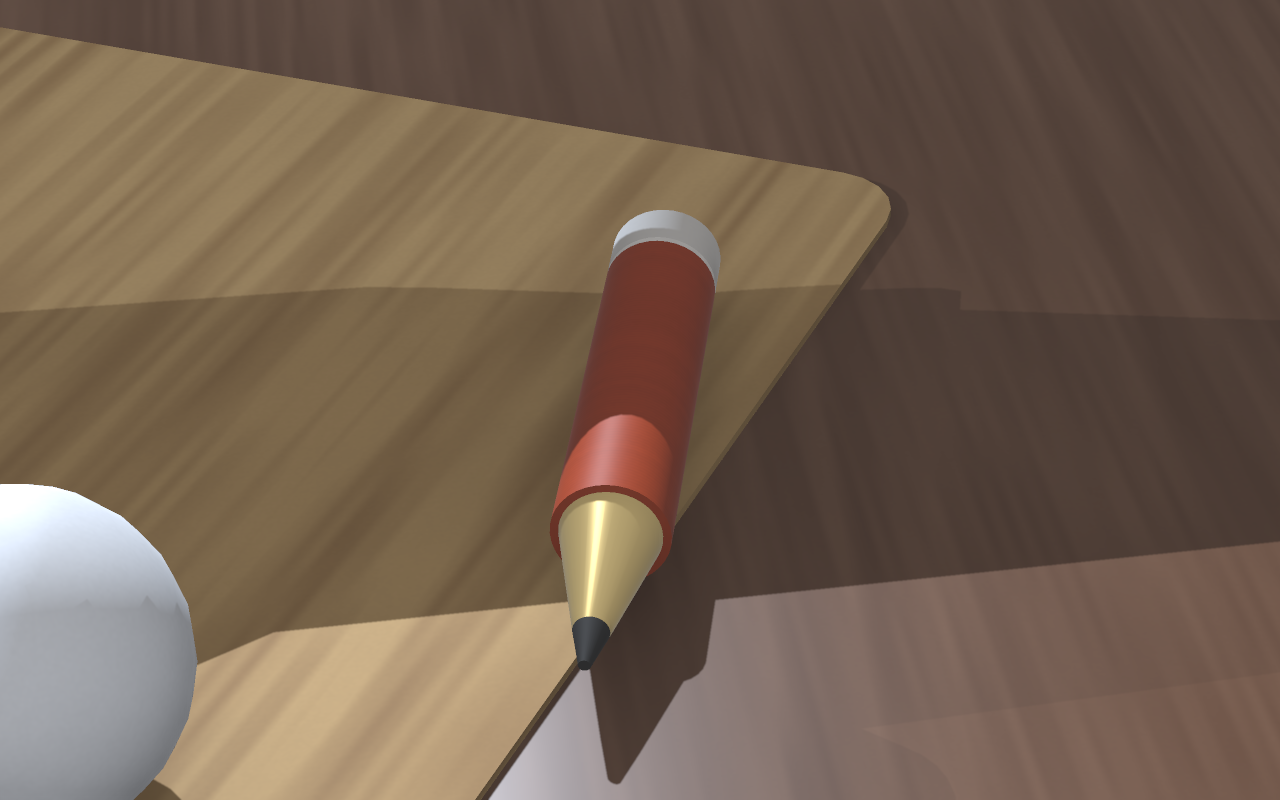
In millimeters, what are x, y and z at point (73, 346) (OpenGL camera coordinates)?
(-85, 8, -466)

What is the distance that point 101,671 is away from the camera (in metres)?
0.35

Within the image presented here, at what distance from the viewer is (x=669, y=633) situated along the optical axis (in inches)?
15.89

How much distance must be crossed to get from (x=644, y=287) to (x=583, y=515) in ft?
0.17

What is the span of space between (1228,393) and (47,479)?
167 millimetres

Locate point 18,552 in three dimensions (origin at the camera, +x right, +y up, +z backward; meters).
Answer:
(-0.070, -0.017, -0.354)

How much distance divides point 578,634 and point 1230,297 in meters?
0.13

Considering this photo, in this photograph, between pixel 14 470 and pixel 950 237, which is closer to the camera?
pixel 14 470

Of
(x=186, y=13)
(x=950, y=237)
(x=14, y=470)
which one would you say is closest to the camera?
(x=14, y=470)

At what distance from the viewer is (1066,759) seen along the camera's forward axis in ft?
1.24

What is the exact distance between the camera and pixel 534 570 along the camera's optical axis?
1.359ft

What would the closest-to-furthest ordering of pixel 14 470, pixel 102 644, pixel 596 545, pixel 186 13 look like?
pixel 102 644
pixel 596 545
pixel 14 470
pixel 186 13

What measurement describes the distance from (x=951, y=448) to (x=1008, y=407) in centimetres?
1.3

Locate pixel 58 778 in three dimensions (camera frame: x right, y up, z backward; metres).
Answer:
(-0.066, -0.043, -0.354)

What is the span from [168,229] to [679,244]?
90 millimetres

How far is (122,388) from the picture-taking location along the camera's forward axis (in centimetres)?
45.6

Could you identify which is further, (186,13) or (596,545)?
(186,13)

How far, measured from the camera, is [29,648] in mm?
349

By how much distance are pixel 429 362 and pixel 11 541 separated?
0.368 feet

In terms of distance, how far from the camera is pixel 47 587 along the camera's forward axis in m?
0.35

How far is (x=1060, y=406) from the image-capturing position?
0.44m

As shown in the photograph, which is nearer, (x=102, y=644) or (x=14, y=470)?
(x=102, y=644)

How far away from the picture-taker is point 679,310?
17.25 inches
